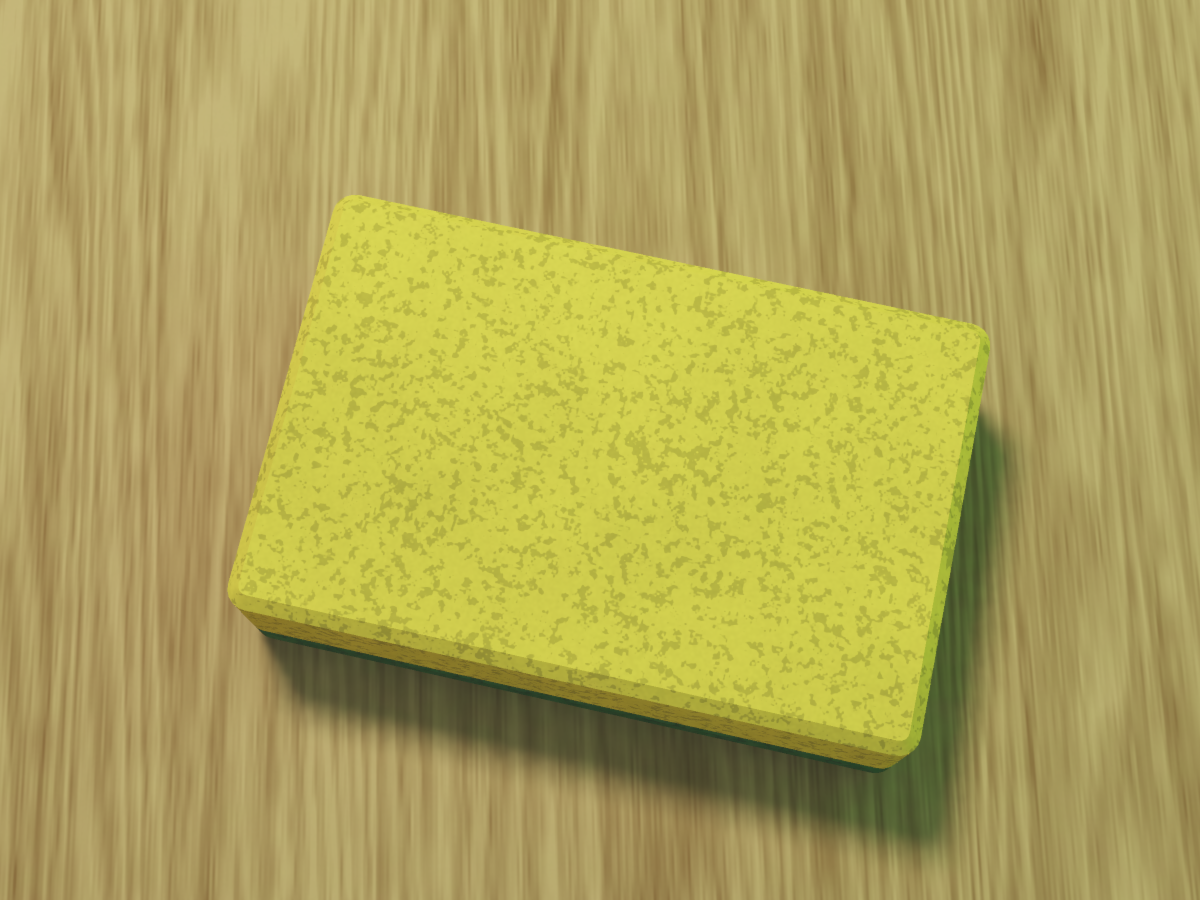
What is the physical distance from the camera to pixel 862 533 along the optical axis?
11.44 inches

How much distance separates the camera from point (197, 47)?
1.125 feet

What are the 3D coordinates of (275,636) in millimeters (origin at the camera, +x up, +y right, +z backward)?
(-30, -53, -310)

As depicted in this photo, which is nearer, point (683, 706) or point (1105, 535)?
point (683, 706)

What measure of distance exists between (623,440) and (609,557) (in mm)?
19

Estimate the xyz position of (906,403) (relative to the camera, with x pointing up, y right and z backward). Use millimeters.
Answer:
(7, 48, -296)

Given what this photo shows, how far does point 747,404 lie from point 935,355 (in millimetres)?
31

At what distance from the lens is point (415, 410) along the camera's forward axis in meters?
0.30

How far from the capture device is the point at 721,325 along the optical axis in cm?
30.0

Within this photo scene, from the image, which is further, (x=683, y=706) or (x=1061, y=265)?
(x=1061, y=265)

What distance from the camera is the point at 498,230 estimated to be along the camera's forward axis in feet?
1.00

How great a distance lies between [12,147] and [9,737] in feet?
0.34

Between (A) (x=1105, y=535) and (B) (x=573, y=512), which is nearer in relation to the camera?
(B) (x=573, y=512)

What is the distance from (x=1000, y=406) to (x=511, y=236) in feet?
0.29

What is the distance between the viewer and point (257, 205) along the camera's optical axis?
1.098 ft

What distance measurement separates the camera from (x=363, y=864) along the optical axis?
0.30 meters

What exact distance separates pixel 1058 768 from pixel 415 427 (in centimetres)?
11.8

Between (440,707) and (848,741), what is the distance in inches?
2.71

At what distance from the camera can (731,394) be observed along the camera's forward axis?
11.68 inches

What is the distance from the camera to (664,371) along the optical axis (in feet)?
0.98

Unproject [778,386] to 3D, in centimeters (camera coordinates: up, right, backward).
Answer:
(1.0, 2.8, -29.7)
